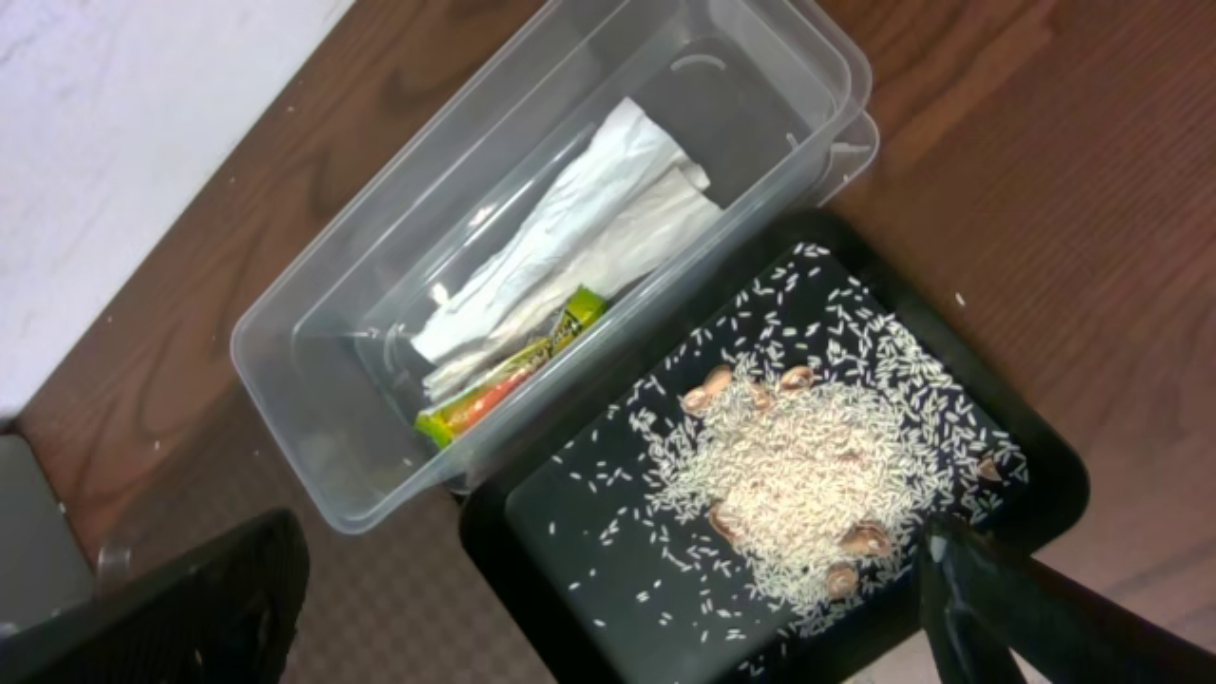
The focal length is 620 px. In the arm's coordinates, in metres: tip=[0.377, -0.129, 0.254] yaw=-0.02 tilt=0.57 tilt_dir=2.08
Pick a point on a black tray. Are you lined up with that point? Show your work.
Black tray: at (652, 652)
Spot straight below the gripper: (749, 430)
Error right in the picture ≈ -0.055 m
Error up in the picture ≈ -0.129 m
Picture right, in the arm's axes = (cos(yaw), sin(yaw)) = (cos(-0.02), sin(-0.02)) = (1.000, -0.020)
Picture up, in the arm's axes = (-sin(yaw), cos(yaw)) = (0.020, 1.000)
Move = error right × picture right + error up × picture up = -0.055 × (1.000, -0.020) + (-0.129) × (0.020, 1.000) = (-0.058, -0.128) m
Target = tip + move = (0.377, -0.129) + (-0.058, -0.128) = (0.319, -0.257) m
Length of the move = √((-0.058)² + (-0.128)²) = 0.141 m
Lined up (within 0.02 m)? 0.141 ≥ 0.02, so no
